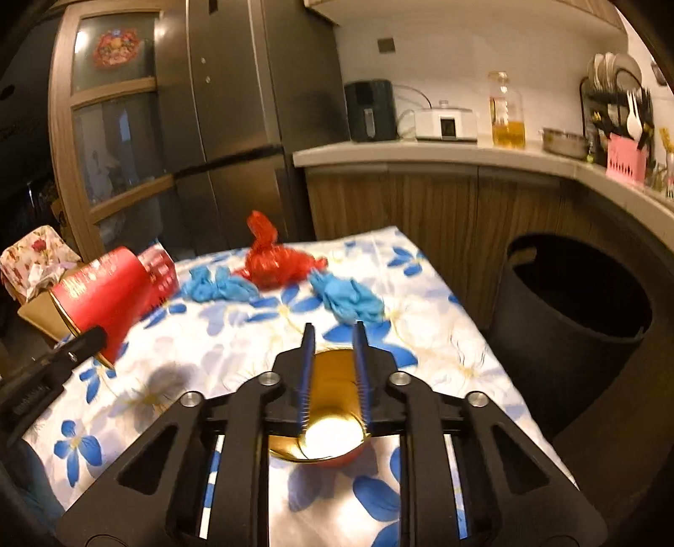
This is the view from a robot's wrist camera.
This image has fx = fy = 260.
For this photo, is point (193, 318) or point (141, 306) closer to the camera? Point (141, 306)
In terms of distance to the camera, which is greater: point (429, 75) or point (501, 364)? Point (429, 75)
Now find how far point (145, 409) is from point (501, 364). Report lengths in cm. No need to be exact. 38 cm
Please tell me the depth of point (441, 317) as seen from the camera. Report lengths in cm. No need to be exact. 28 cm
Point (320, 236) and point (145, 409): which one is nearer to the camera? Point (145, 409)
What is the direct line distance between point (429, 75) and point (320, 236)? Report lengths in cm. No need to be exact. 97 cm
